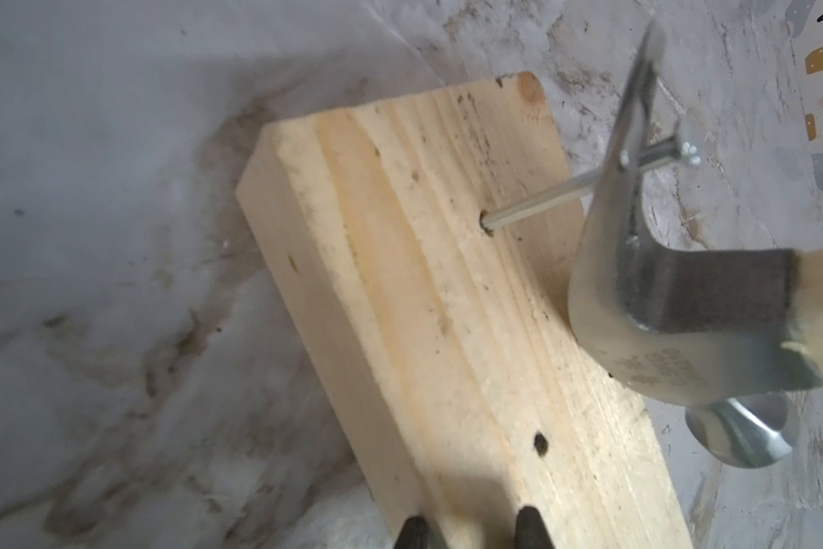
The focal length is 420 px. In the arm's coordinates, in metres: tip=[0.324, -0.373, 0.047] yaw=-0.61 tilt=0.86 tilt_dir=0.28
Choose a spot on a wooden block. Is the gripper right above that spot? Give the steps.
Wooden block: pixel (448, 333)
Going straight down, the gripper lands at: (455, 538)
Gap right in the picture ≈ -0.009 m
Gap up in the picture ≈ 0.043 m
Picture right, in the arm's axes = (cos(yaw), sin(yaw)) = (cos(-0.61), sin(-0.61)) = (0.820, -0.573)
Picture up, in the arm's axes = (-sin(yaw), cos(yaw)) = (0.573, 0.820)
Move = gap right × picture right + gap up × picture up = -0.009 × (0.820, -0.573) + 0.043 × (0.573, 0.820) = (0.017, 0.040) m
Target = tip + move = (0.324, -0.373) + (0.017, 0.040) = (0.341, -0.333) m
Length of the move = √(0.017² + 0.040²) = 0.043 m
Lined up (within 0.02 m)? 0.043 ≥ 0.02, so no
